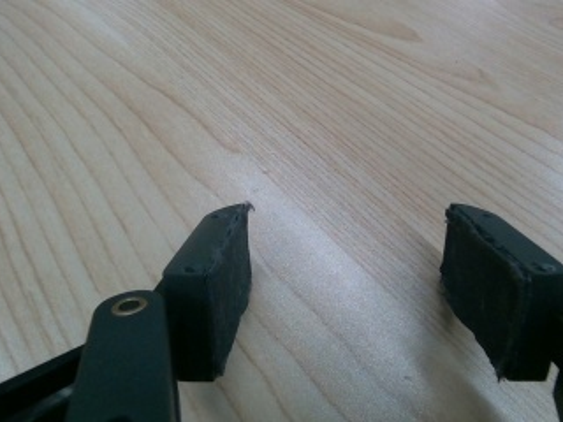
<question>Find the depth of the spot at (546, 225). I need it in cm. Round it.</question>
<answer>11 centimeters</answer>
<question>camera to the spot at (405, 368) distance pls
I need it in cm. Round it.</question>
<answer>9 centimeters</answer>
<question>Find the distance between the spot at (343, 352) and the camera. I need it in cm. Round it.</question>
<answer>10 centimeters</answer>
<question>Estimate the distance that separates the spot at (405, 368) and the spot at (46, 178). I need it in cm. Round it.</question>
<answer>13 centimeters</answer>
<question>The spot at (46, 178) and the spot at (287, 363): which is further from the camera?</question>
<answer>The spot at (46, 178)</answer>
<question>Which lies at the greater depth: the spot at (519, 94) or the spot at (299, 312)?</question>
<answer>The spot at (519, 94)</answer>
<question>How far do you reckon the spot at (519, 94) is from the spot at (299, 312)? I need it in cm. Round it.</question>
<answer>12 centimeters</answer>
